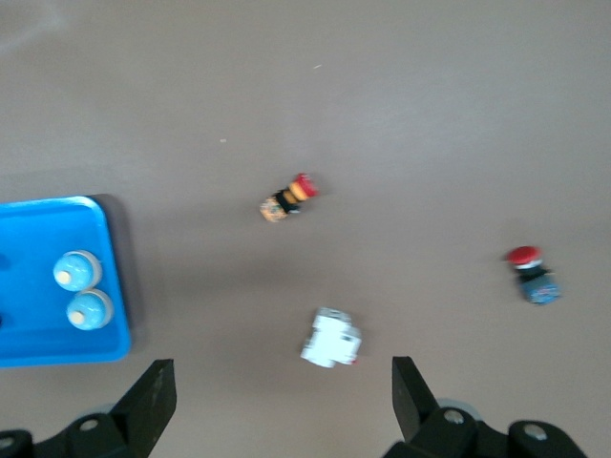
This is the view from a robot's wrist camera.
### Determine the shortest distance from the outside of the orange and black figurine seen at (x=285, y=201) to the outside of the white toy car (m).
~0.143 meters

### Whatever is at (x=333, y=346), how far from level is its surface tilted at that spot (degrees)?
~2°

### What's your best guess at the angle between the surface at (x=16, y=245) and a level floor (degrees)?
~1°

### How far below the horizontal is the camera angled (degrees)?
~78°

